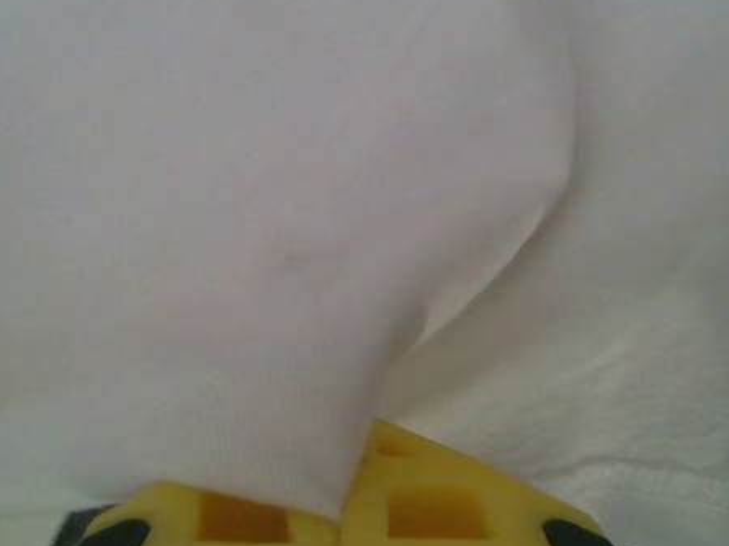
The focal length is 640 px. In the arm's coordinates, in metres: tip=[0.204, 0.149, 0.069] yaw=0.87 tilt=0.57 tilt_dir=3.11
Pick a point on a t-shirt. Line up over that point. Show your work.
T-shirt: at (304, 182)
Where the gripper would land: (436, 360)
Error right in the picture ≈ -0.031 m
Error up in the picture ≈ 0.040 m
Picture right, in the arm's axes = (cos(yaw), sin(yaw)) = (cos(0.87), sin(0.87)) = (0.645, 0.764)
Picture up, in the arm's axes = (-sin(yaw), cos(yaw)) = (-0.764, 0.645)
Move = error right × picture right + error up × picture up = -0.031 × (0.645, 0.764) + 0.040 × (-0.764, 0.645) = (-0.051, 0.002) m
New position = tip + move = (0.204, 0.149) + (-0.051, 0.002) = (0.153, 0.151) m
Length of the move = √((-0.051)² + 0.002²) = 0.051 m
Lined up already (within 0.02 m)? 0.051 ≥ 0.02, so no
